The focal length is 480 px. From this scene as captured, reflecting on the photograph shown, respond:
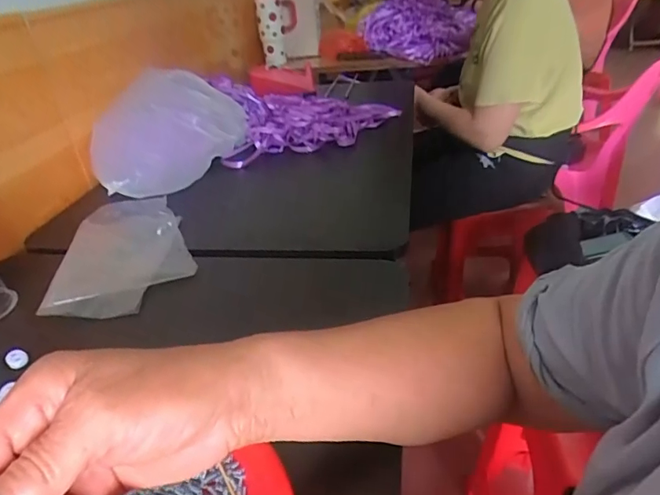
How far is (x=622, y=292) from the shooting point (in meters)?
0.251

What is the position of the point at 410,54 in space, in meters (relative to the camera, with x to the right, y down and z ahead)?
(0.258, -0.618, 1.539)

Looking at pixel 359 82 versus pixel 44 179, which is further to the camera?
pixel 359 82

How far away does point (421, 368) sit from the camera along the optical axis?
300 millimetres

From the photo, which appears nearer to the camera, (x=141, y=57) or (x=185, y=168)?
(x=185, y=168)

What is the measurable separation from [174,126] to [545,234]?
0.777m

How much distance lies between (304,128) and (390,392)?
2.102 feet

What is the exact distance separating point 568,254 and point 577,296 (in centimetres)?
86.5

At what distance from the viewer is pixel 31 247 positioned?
61.2cm

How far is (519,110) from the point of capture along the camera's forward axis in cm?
108.7

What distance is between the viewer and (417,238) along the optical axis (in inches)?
62.97

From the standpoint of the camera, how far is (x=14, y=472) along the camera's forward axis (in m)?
0.186

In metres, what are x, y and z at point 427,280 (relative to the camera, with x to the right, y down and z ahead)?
(0.357, 0.123, 1.766)

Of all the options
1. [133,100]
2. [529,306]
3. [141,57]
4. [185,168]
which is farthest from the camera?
[141,57]

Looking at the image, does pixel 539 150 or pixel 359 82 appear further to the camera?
pixel 359 82

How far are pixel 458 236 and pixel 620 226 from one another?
0.388m

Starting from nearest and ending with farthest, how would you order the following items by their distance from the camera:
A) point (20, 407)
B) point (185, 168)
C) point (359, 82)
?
point (20, 407)
point (185, 168)
point (359, 82)

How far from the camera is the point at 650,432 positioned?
0.228 metres

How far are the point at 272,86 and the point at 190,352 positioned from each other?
97.7cm

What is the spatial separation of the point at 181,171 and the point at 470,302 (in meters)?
0.537

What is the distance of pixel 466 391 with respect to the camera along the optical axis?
0.314m

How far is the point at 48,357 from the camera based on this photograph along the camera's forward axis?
0.211 m

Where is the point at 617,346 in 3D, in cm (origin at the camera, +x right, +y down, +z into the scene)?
(15.0, 5.2, 25.0)
